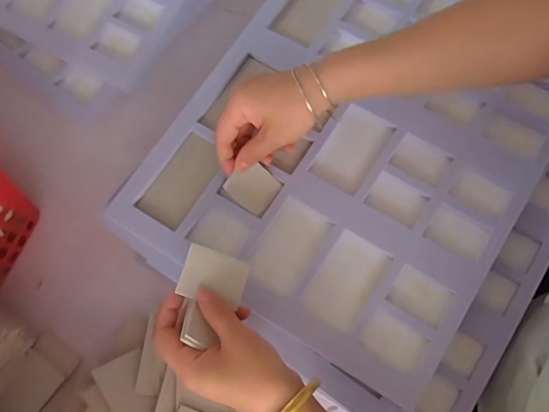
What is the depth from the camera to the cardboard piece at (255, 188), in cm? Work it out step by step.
Opposite edges: (228, 177), (270, 205)
True span across the view ~ 5.0 cm
Span in the image = sqrt((270 - 228)**2 + (205 - 177)**2) = 50 px
Focal length ~ 450 px
Depth = focal length * true span / span in the image = 450 * 5.0 / 50 = 45.0 cm
